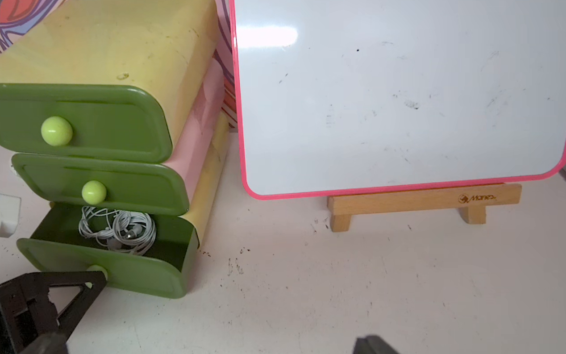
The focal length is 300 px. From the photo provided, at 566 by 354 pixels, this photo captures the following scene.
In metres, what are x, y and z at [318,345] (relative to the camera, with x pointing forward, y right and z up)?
(0.314, 0.032, -0.157)

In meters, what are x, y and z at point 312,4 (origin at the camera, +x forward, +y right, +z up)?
(0.319, 0.025, 0.161)

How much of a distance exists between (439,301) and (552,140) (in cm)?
20.2

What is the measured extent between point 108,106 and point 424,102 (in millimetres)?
321

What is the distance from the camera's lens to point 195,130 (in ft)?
0.971

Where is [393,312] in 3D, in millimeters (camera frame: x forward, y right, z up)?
(344, 108, -131)

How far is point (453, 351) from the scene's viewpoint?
1.066 ft

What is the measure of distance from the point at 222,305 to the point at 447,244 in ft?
0.893

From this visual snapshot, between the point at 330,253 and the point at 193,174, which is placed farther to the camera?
the point at 330,253

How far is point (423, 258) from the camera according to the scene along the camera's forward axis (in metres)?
0.390

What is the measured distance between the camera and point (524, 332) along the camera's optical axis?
34.4 cm

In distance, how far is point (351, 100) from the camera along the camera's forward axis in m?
0.352

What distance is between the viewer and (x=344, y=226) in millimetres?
400

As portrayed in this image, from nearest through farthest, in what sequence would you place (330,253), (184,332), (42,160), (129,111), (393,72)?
(129,111)
(42,160)
(184,332)
(393,72)
(330,253)

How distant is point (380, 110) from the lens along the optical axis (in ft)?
1.184

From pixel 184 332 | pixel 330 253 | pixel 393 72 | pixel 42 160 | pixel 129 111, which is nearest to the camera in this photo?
pixel 129 111

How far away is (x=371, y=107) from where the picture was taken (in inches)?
14.10

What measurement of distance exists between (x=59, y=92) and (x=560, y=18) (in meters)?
0.468

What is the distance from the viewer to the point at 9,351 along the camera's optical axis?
18.5 centimetres

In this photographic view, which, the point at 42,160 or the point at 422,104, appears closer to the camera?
the point at 42,160

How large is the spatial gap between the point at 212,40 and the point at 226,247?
0.233 metres

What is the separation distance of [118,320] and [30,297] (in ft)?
0.401
